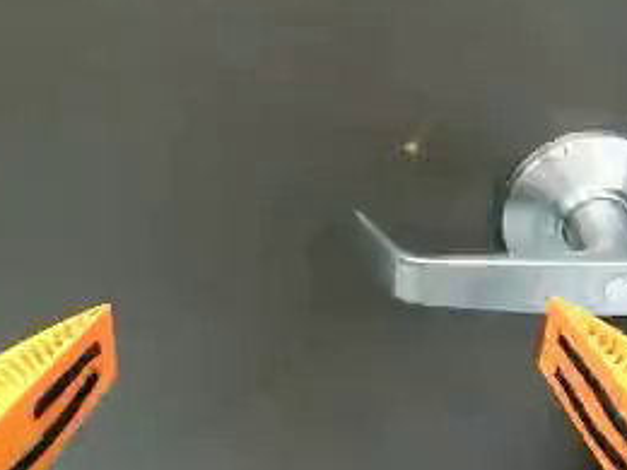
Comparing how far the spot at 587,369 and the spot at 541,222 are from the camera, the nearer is the spot at 587,369.
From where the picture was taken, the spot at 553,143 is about 28 cm away.
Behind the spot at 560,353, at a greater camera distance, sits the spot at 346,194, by 12 cm.
